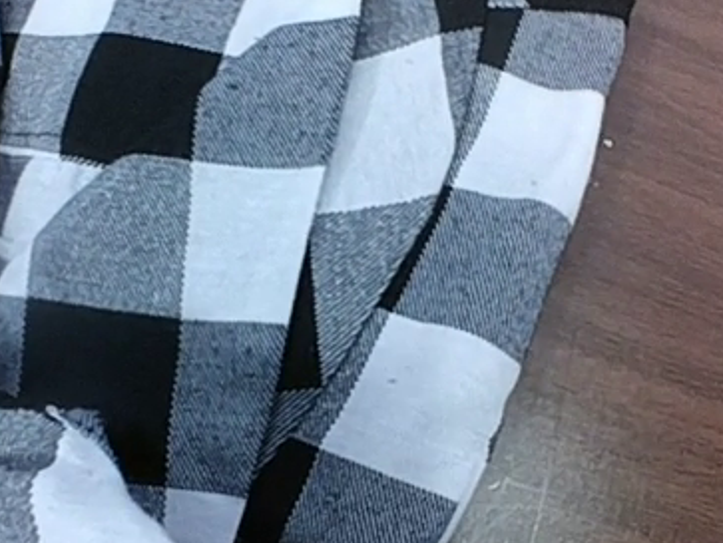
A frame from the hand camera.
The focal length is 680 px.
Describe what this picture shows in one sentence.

A black, grey and white checked piece of fabric, which looks like a garment, lies in folds on a brown wood-grain surface.

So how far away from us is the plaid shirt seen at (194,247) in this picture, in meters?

0.159

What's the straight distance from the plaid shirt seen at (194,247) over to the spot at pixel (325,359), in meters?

0.042

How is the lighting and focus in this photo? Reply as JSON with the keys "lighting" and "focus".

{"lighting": "bright enough to see clearly, with a pale glare on part of the surface", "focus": "slightly soft, but the pattern is clear"}

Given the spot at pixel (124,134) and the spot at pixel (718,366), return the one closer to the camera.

spot at pixel (718,366)

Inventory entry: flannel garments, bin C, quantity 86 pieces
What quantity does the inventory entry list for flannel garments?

The entry lists 86 pieces.

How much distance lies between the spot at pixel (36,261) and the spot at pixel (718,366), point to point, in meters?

0.170

